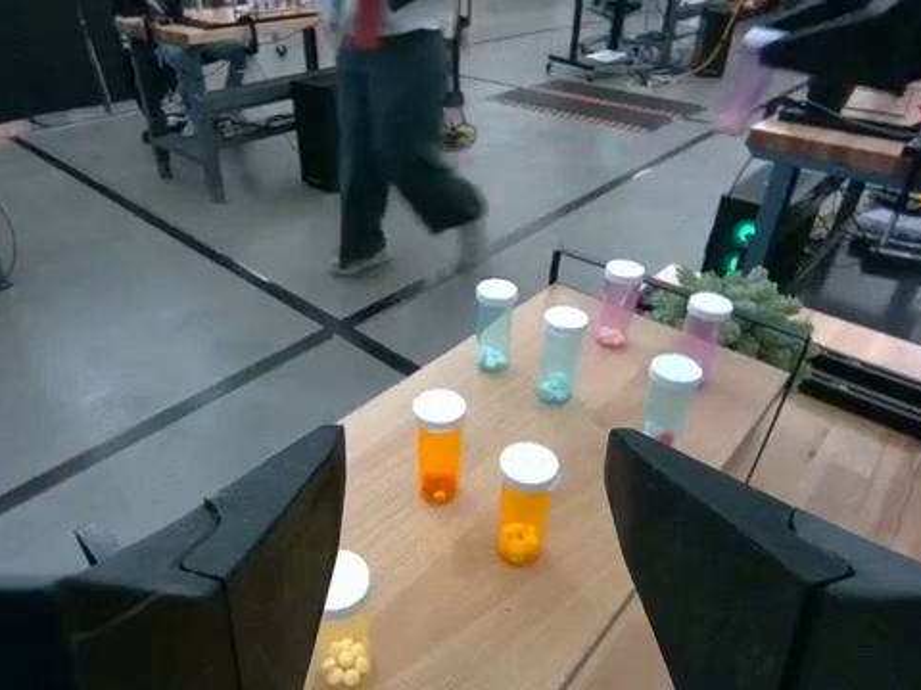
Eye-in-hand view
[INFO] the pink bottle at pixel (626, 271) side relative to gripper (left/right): right
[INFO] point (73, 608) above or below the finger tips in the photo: below
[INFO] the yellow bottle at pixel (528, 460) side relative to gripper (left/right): right
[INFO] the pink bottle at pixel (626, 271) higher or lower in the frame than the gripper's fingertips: higher
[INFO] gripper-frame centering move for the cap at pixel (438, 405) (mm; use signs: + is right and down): (-8, 78)
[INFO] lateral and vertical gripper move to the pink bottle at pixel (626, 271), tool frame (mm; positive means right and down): (126, 42)
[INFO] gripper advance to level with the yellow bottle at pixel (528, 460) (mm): 152
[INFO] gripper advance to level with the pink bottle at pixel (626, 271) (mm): 337
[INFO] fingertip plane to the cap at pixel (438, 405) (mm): 188
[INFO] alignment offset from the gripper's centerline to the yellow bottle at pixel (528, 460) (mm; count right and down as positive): (33, 88)
